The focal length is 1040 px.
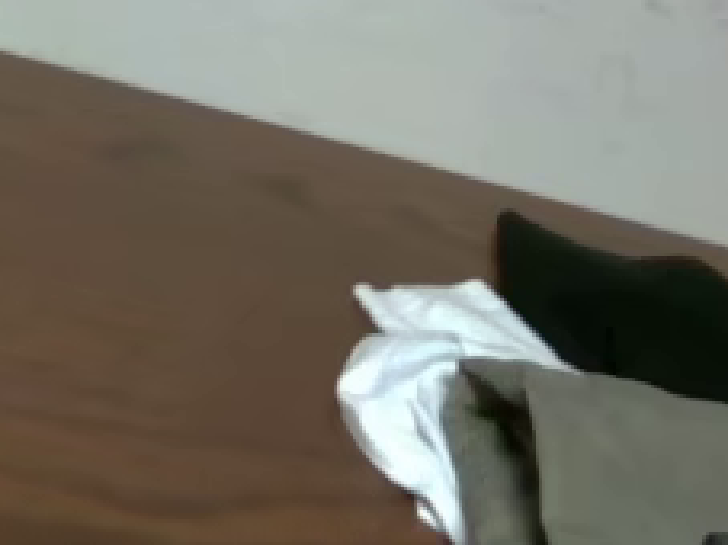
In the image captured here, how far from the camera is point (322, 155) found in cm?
61.3

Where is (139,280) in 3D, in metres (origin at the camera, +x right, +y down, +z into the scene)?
(-0.097, 0.004, 0.440)

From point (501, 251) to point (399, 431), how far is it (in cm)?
20.2

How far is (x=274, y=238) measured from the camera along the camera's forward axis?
513 millimetres

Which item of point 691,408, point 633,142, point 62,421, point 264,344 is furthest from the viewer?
point 633,142

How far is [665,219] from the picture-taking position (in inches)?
27.50

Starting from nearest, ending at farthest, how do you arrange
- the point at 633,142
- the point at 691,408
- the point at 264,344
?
the point at 691,408 → the point at 264,344 → the point at 633,142

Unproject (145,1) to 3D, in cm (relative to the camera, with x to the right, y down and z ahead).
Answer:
(-12.5, -15.5, 57.8)

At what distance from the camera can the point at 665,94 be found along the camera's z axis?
65.1 centimetres

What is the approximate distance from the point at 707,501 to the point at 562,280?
0.224 m

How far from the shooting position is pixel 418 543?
1.220 ft

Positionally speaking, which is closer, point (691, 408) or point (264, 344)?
point (691, 408)

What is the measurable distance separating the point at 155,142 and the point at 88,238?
113 millimetres

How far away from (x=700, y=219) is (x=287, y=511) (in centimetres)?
43.0

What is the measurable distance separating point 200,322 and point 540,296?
189 millimetres

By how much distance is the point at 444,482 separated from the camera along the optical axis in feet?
1.268

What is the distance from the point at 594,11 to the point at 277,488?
372 millimetres

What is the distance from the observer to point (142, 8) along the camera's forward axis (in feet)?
1.898

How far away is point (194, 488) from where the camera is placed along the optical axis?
35.1cm

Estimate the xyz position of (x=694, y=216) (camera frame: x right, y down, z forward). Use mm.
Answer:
(201, -36, 700)

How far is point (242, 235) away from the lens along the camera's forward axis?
50.5cm

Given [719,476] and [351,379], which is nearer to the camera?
[719,476]
